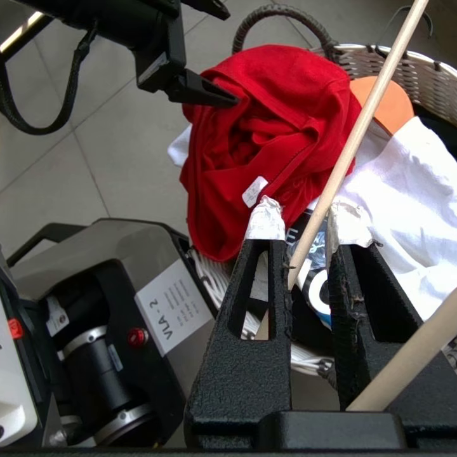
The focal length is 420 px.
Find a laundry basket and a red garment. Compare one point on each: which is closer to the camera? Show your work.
Laundry basket: pixel (438, 87), depth ≈ 43.4 cm
Red garment: pixel (275, 138), depth ≈ 39.2 cm
Depths: 39.2 < 43.4
Closer: red garment
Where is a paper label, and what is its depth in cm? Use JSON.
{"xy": [171, 303], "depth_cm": 57.3}
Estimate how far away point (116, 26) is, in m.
0.313
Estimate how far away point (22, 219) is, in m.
1.099
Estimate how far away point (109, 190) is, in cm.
100.7
